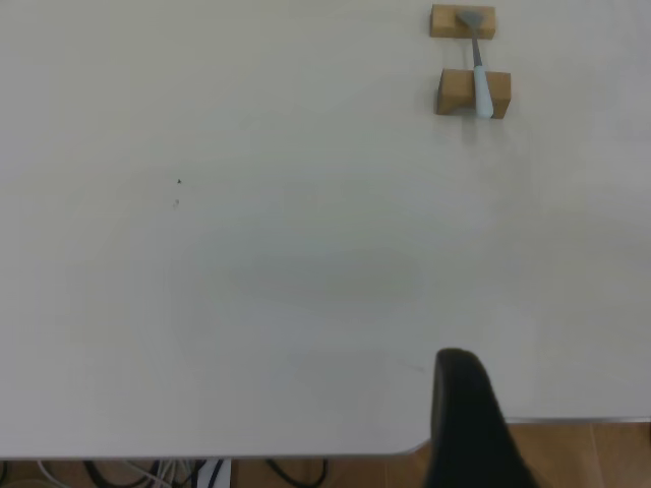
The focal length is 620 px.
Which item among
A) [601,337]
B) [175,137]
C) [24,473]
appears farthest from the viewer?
[24,473]

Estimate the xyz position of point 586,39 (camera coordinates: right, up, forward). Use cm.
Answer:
(24.8, 20.8, 61.5)

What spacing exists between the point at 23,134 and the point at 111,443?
30.3 centimetres

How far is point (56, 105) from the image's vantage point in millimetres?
597

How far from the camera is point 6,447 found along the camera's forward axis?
1.526 feet

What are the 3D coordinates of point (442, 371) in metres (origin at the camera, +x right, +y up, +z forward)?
(0.021, -0.023, 0.117)

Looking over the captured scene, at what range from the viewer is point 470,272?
0.514 meters

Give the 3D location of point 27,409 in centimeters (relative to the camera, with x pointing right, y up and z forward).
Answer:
(-23.0, -12.0, 47.7)

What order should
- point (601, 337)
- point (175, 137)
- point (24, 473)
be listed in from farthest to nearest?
point (24, 473)
point (175, 137)
point (601, 337)

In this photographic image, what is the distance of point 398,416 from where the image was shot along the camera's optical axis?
1.534 feet

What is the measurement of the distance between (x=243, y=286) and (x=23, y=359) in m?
0.178

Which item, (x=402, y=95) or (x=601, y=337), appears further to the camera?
(x=402, y=95)

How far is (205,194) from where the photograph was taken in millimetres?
552

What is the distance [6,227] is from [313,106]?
11.48 inches

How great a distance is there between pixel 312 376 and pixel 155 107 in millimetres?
301

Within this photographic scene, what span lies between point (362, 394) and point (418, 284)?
4.02 inches

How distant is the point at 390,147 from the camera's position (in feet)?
1.861

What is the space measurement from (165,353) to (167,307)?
3.8 cm

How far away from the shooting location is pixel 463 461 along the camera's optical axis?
0.282 ft

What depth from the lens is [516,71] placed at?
0.600m

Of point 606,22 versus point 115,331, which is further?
point 606,22

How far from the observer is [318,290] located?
1.676 ft

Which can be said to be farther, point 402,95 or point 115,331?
point 402,95
